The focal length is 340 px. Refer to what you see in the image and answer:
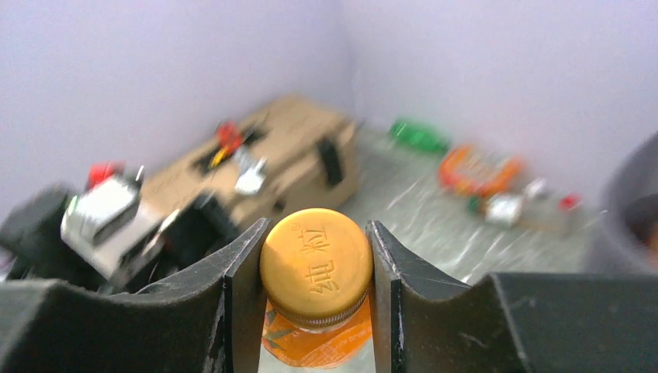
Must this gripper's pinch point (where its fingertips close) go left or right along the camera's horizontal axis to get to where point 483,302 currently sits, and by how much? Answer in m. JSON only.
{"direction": "right", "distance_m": 0.023}

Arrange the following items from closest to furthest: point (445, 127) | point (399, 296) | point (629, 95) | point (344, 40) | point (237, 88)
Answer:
1. point (399, 296)
2. point (629, 95)
3. point (237, 88)
4. point (445, 127)
5. point (344, 40)

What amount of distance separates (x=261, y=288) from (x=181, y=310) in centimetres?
6.1

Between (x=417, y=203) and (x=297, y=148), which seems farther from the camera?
(x=417, y=203)

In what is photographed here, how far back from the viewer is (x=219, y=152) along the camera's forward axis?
0.674m

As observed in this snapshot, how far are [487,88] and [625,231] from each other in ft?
1.224

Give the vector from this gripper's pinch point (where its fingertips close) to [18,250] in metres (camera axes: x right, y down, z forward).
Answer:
(-0.247, 0.034, 0.116)

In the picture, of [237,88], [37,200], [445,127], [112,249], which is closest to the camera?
[112,249]

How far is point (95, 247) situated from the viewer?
250 millimetres

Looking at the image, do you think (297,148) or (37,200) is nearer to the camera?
(37,200)

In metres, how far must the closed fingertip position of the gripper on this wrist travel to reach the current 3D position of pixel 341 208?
0.644

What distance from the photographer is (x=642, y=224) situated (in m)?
0.413

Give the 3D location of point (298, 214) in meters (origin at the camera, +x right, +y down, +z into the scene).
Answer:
(-0.013, 0.011, 0.120)

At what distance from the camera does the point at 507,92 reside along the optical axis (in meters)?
0.646

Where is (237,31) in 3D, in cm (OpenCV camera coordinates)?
(-20.2, -31.8, 69.5)

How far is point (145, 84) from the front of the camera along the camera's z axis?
0.618 m

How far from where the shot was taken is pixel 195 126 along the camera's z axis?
71.3cm

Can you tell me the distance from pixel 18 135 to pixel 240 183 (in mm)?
351

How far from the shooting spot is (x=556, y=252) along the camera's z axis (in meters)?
0.594

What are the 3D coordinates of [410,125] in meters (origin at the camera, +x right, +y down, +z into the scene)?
(0.199, -0.156, 0.884)

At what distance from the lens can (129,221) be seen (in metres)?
0.266

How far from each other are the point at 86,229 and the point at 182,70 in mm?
500

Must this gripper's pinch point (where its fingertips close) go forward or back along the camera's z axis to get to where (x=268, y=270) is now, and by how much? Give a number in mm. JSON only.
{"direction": "back", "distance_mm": 39}

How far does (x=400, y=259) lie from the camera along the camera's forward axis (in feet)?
0.317

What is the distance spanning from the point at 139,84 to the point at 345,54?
0.523 metres

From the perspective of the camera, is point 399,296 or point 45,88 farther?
point 45,88

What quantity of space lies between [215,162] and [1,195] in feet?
1.093
